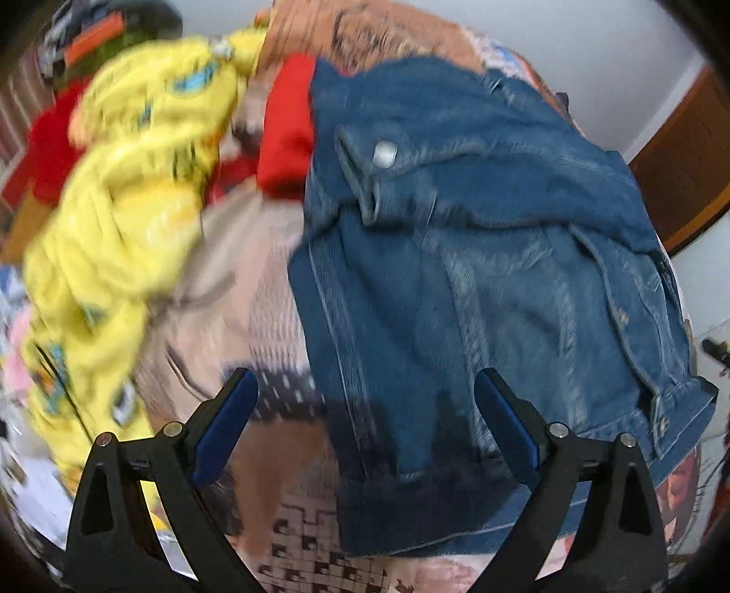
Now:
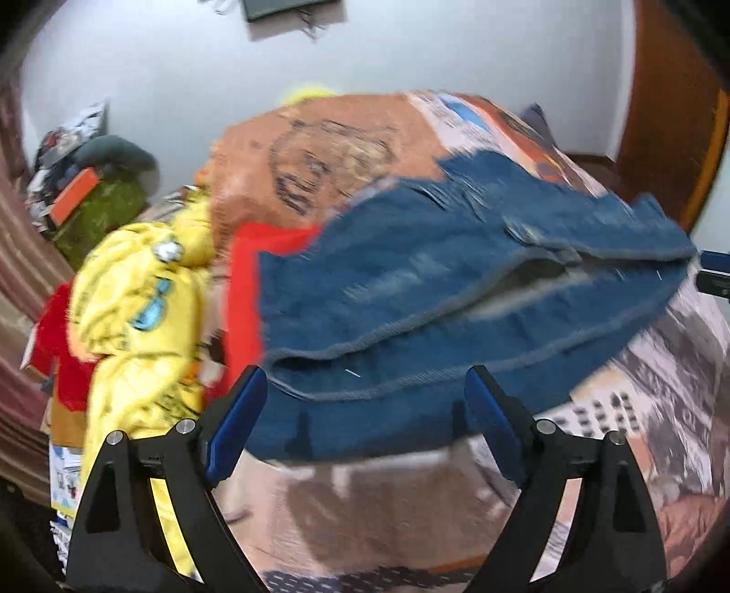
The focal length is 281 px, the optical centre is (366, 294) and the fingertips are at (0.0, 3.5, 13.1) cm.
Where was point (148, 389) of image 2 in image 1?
[163, 136]
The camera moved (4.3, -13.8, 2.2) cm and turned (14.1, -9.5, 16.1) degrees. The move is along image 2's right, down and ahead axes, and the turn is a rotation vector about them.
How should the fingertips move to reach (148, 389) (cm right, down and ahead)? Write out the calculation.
In image 1: (163, 136)
Lens distortion: too large to triangulate
Depth ≈ 21.1 cm
Right of the camera ≈ -22.4 cm
Down from the camera ≈ 9.8 cm
From the fingertips = (right, down, depth) - fingertips = (-22.4, 9.8, 21.1) - (0.0, 3.5, 13.1) = (-22.4, 6.3, 8.0) cm
If I closed now, would that point be between the fingertips? no
